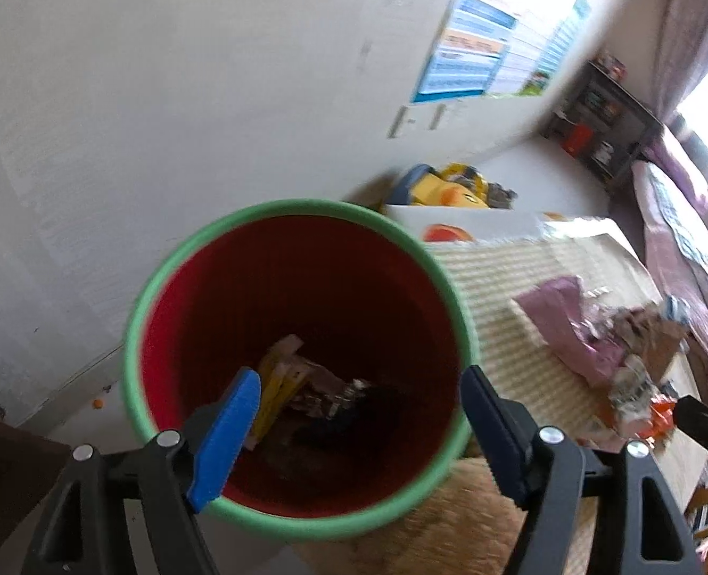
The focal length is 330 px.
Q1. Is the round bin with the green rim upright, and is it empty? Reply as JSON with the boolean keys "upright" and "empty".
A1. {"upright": true, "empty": false}

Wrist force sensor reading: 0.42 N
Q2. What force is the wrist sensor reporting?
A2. 0.42 N

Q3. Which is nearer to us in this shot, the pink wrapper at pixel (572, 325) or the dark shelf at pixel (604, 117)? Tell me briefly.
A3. The pink wrapper is closer to the camera.

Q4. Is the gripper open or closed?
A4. Open

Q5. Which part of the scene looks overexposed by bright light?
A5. The window at the right edge

